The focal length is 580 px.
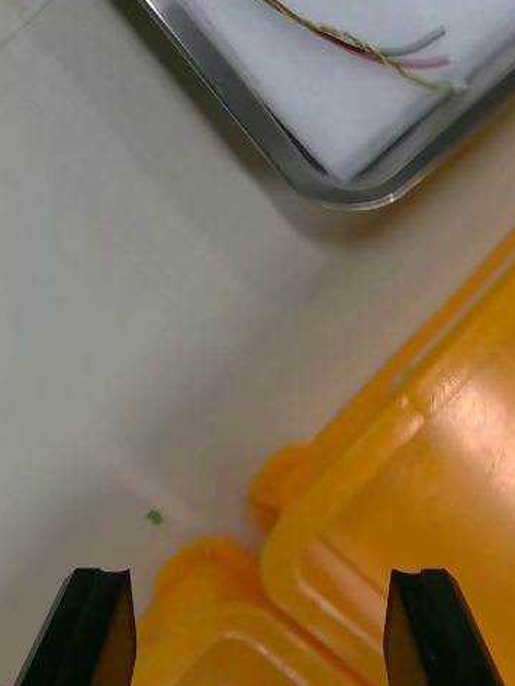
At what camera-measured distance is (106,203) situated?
0.251m

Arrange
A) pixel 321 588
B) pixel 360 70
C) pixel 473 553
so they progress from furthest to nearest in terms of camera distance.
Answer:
1. pixel 473 553
2. pixel 360 70
3. pixel 321 588

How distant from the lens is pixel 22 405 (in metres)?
0.254

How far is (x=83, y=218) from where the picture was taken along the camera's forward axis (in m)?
0.249

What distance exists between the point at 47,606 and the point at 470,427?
0.227 metres

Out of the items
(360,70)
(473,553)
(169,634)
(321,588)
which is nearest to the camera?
(169,634)

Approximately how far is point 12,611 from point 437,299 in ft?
0.820

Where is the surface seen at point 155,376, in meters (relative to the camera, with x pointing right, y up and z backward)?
(-0.046, -0.015, -0.262)

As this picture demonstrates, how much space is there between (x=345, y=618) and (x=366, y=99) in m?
0.229

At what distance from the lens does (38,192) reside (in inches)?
9.55

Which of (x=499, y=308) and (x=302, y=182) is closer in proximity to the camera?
(x=499, y=308)

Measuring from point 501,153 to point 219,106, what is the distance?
0.476ft

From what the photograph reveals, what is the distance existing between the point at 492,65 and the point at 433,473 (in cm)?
21.1

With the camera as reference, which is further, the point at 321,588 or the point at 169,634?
the point at 321,588

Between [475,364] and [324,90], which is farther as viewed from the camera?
[324,90]

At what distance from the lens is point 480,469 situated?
310 millimetres

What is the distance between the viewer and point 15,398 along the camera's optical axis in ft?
0.829

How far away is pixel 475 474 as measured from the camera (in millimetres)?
310

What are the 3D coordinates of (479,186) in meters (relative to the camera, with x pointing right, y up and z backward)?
(0.113, 0.080, -0.284)

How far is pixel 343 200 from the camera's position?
0.256 metres

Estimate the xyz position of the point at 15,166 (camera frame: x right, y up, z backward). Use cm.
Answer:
(-10.3, 7.5, -23.9)

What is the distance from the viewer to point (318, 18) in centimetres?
25.5

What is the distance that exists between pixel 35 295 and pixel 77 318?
0.020 m
